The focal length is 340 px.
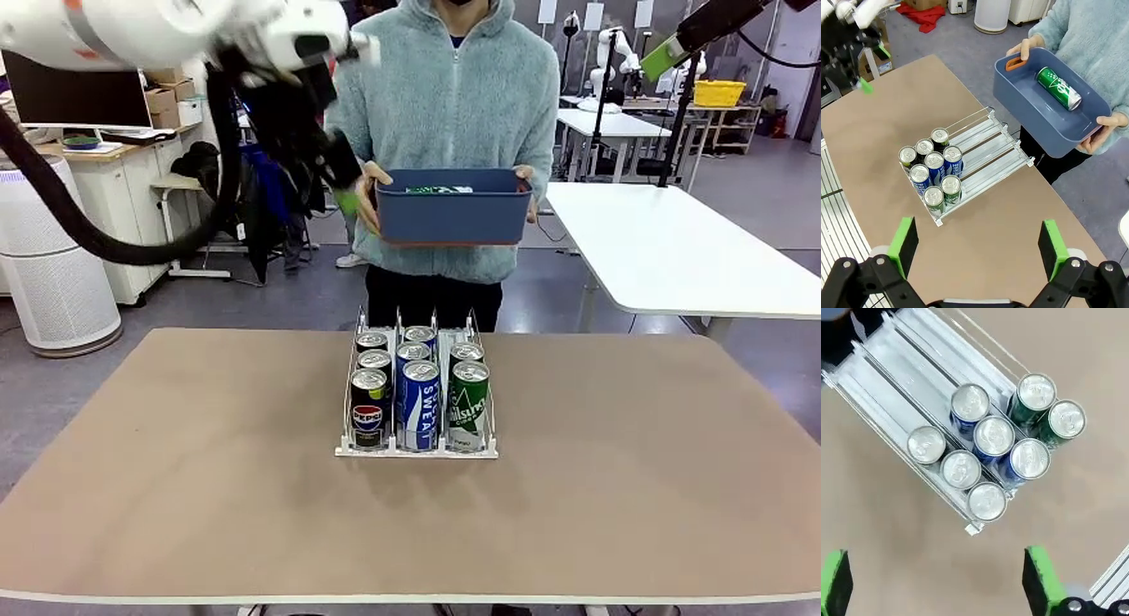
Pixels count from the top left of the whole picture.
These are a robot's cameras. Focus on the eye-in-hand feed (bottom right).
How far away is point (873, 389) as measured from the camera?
56.0 cm

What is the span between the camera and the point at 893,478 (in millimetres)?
550

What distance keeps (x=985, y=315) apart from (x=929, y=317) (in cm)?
10.5

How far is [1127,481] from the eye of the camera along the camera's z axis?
1.848 ft

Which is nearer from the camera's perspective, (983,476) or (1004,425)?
(1004,425)

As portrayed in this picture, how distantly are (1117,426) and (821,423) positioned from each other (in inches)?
21.01

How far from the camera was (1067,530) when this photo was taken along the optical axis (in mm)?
552

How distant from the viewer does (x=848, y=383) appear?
55.8cm

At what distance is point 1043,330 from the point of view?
0.581 m

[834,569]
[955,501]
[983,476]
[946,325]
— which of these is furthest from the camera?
[946,325]

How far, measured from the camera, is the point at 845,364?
562mm

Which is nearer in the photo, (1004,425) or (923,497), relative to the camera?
(1004,425)

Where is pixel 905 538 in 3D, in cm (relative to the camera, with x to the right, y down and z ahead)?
(-11.3, 12.8, 54.2)

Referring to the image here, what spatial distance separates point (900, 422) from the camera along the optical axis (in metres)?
0.556

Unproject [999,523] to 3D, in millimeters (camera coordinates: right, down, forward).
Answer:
(41, 101, 549)

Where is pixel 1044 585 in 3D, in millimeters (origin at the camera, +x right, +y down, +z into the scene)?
(27, 47, 121)

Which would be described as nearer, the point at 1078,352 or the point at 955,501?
the point at 955,501

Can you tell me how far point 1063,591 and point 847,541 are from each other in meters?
0.498

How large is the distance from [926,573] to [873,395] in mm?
319

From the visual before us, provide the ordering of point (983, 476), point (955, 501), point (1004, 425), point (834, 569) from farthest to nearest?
point (955, 501), point (983, 476), point (1004, 425), point (834, 569)

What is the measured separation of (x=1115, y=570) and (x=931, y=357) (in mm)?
585

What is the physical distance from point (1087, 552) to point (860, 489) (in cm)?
40.6

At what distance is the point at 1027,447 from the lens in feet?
1.369
